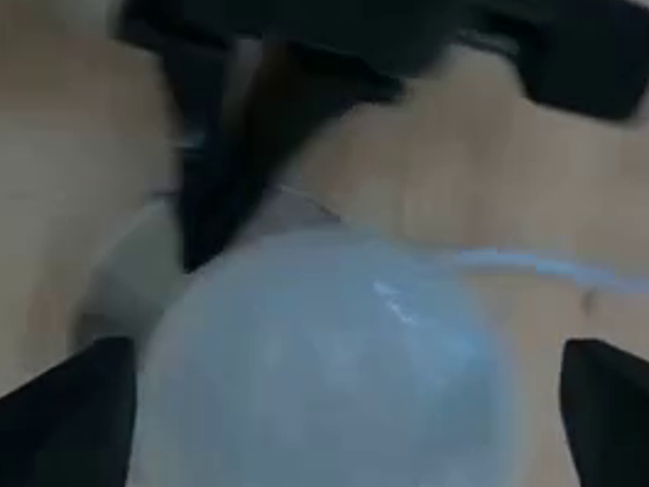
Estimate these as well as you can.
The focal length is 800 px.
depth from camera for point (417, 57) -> 0.143 m
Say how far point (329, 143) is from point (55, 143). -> 0.091 m
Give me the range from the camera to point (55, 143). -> 0.247 m
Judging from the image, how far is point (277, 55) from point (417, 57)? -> 0.055 m
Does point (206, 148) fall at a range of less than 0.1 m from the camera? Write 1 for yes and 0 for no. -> 0
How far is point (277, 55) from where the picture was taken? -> 0.189 m
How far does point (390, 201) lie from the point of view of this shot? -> 0.276 m
